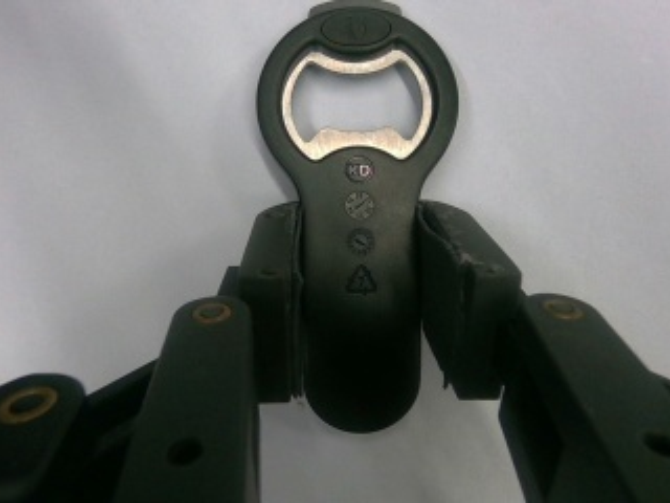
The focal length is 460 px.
| the black bottle opener near x=361, y=158 camera range | 9 cm |
| camera range to the spot at x=352, y=363 | 9 cm |
| the spot at x=375, y=382 distance from lens | 9 cm |
| the spot at x=174, y=166 camera depth | 11 cm |
| depth at the spot at x=210, y=63 | 11 cm |
